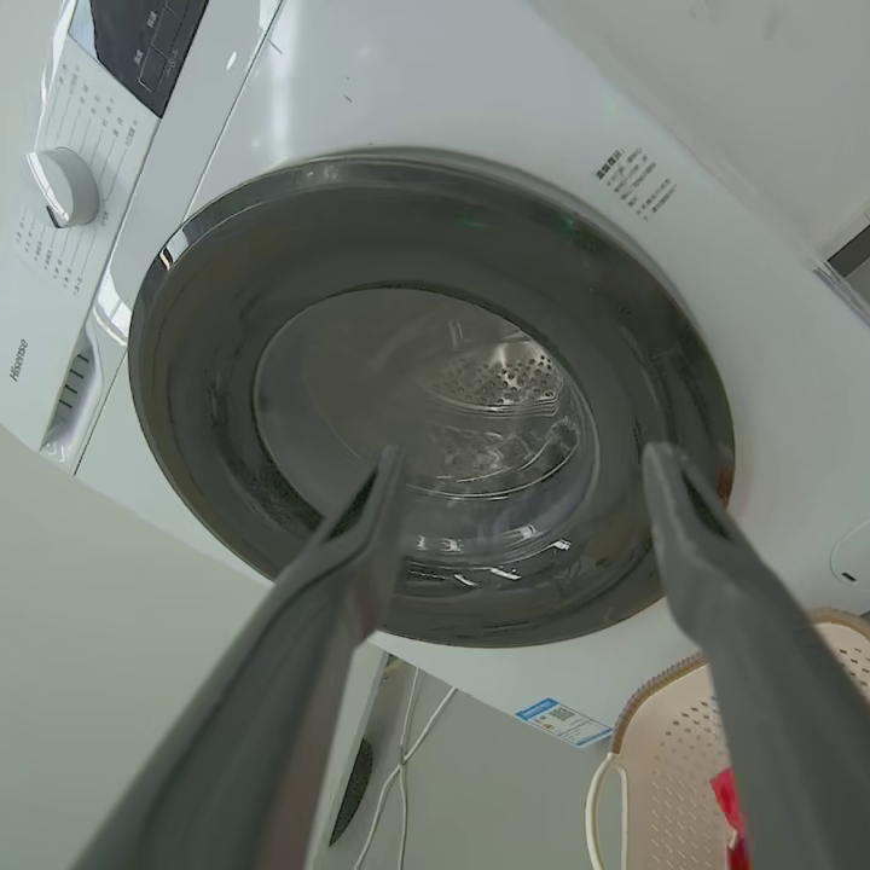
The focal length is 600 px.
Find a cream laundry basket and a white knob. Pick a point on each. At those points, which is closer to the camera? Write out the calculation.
Cream laundry basket: at (663, 759), depth ≈ 61.0 cm
White knob: at (57, 177), depth ≈ 41.5 cm
Compare the depths: 41.5 < 61.0
Closer: white knob
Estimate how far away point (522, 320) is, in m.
0.413
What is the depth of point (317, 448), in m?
0.580
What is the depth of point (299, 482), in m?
0.585
